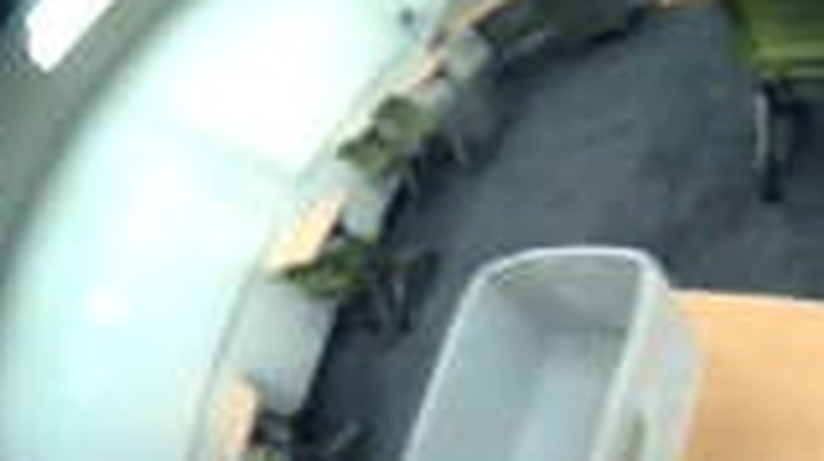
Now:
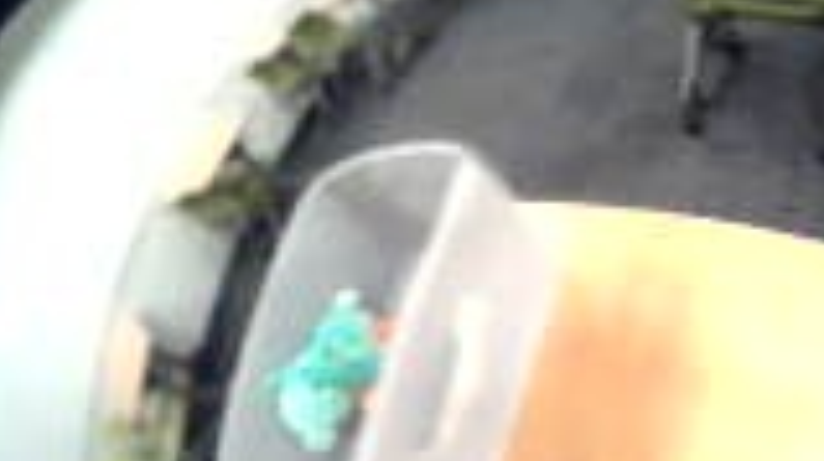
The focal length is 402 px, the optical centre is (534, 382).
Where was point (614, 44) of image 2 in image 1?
[686, 117]
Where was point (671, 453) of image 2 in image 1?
out of view
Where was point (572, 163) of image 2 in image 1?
[660, 237]
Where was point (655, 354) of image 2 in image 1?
[789, 425]
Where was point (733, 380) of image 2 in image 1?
out of view
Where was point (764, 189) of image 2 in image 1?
out of view
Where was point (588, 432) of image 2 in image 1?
out of view
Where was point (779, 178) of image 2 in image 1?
out of view
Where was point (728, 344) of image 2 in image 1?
out of view
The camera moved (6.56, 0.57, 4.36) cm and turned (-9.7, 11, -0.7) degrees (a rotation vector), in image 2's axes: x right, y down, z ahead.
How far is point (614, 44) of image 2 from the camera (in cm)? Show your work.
Same point in image 1: (686, 117)
Lens distortion: too large to triangulate
Depth by eye ≈ 120.2 cm
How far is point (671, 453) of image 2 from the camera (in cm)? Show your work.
Same point in image 1: out of view, so can't triangulate
Depth by eye ≈ 31.8 cm
